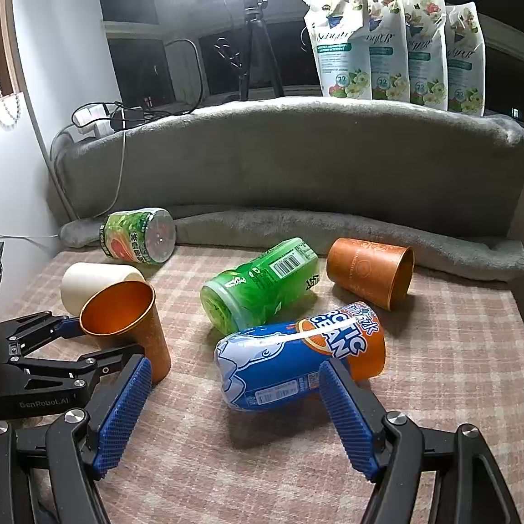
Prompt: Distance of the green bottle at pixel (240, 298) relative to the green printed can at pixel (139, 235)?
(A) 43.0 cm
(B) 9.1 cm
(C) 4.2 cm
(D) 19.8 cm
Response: D

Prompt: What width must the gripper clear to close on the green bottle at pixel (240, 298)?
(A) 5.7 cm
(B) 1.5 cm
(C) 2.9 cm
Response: A

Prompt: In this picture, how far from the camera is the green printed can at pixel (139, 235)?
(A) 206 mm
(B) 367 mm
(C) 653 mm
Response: B

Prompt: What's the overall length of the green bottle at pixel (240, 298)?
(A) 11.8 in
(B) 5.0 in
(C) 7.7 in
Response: B

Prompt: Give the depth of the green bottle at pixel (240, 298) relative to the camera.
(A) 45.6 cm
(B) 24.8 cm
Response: B

